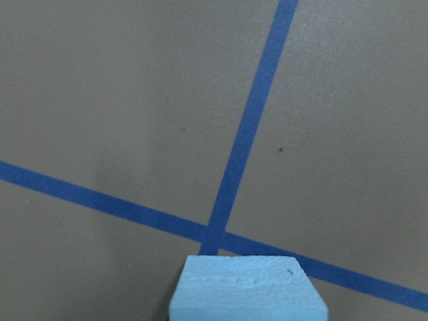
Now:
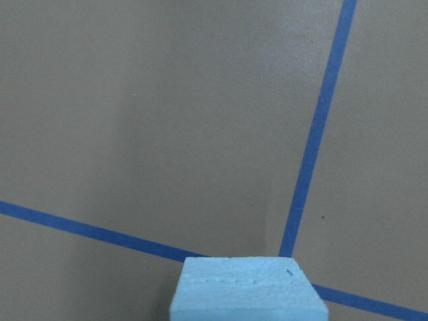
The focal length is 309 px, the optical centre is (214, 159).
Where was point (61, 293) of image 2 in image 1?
out of view
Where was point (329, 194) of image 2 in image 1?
[292, 119]
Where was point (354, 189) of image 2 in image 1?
[326, 113]
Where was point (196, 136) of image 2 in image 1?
[111, 29]
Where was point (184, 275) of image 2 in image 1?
moved
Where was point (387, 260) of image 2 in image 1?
[366, 214]
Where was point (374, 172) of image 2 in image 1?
[354, 92]
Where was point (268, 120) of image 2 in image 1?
[213, 11]
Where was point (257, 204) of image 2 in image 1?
[192, 128]
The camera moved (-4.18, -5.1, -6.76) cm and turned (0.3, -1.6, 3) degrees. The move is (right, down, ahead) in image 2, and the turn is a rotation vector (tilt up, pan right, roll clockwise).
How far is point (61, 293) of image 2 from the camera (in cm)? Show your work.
In image 1: out of view, so can't triangulate
Depth by eye ≈ 24.6 cm
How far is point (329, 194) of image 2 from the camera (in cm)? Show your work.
In image 1: (292, 119)
Lens distortion: small
Corrected for the turn = (292, 119) rotated by (-0.3, 1.6, -3) degrees = (299, 116)
Disparity in y = 116 - 194 = -78 px
Pixels from centre = 116 - 159 = -43 px
Depth = (focal length × move down - pixels from centre × move ahead) / disparity = (309 × (-5.1) - (-43) × (-6.76)) / (-78) = (-1575.9 - 290.68) / (-78) = -1866.58 / (-78) = 23.9 cm
